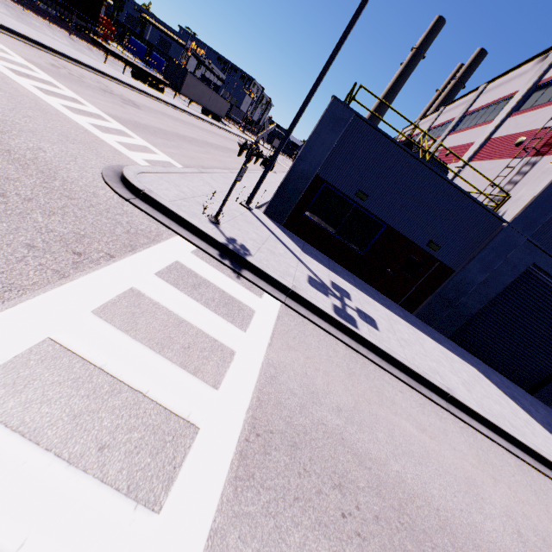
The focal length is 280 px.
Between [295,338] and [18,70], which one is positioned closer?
[295,338]

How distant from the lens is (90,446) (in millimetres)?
2375

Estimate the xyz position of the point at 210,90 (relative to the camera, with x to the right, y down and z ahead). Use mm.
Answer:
(-9356, -26582, 39656)

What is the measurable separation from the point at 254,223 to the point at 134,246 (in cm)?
512

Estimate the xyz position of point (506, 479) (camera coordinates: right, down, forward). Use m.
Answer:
(4.93, 4.34, 5.90)

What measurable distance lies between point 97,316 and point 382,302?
9903 mm

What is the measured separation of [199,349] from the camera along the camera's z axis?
3953 mm

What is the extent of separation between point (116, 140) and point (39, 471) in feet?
33.3

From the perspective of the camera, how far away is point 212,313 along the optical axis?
15.7 ft

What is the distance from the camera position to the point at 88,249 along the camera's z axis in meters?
4.31

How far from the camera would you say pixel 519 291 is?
11641mm

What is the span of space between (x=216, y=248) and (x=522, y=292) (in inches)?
508

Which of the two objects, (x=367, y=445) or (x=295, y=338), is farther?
(x=295, y=338)

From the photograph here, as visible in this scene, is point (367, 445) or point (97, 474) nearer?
point (97, 474)

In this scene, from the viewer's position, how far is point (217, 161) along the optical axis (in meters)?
17.0

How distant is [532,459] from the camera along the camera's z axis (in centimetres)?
734

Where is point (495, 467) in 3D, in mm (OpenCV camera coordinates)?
(4781, 4180, 6012)

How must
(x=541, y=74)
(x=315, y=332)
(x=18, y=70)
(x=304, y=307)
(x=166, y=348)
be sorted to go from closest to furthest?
(x=166, y=348)
(x=315, y=332)
(x=304, y=307)
(x=18, y=70)
(x=541, y=74)

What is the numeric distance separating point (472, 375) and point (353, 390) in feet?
23.5

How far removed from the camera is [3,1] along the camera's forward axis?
1936 cm

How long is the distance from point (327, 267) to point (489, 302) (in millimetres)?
7643

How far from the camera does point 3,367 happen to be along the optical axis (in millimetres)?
2479

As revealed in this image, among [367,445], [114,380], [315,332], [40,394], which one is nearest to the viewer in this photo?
[40,394]
